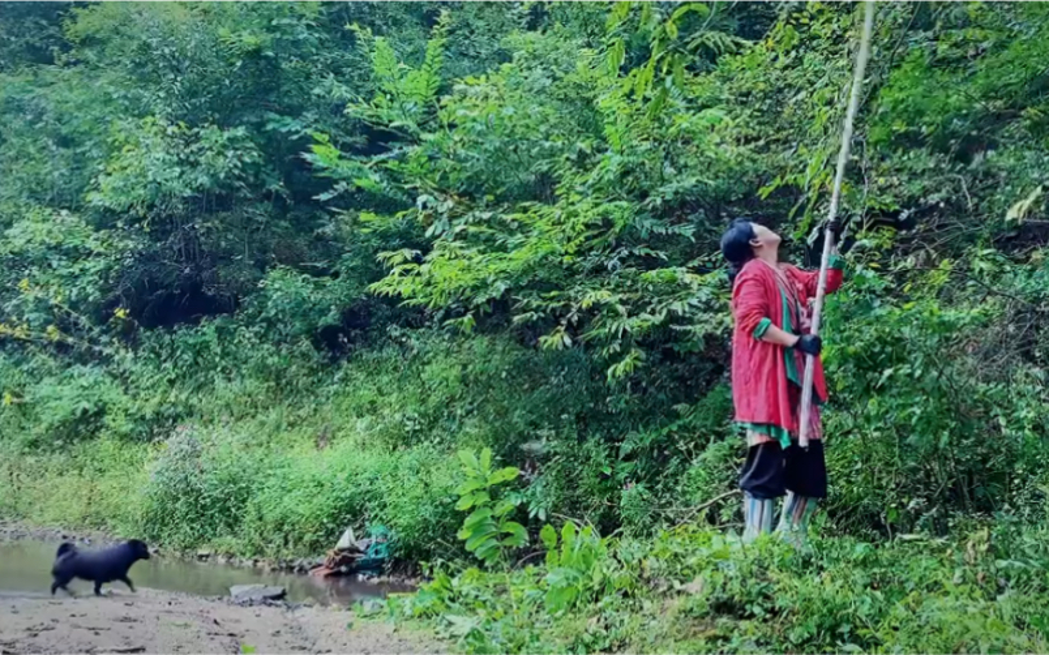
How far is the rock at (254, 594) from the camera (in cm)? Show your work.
Edge pixels: (228, 594), (286, 594)
Actual size ≈ 37.0 cm
Size in pixels = 286 - 228 = 58 px
Focal length ≈ 880 px
Depth = focal length * actual size / size in pixels = 880 * 37.0 / 58 = 561.4 cm
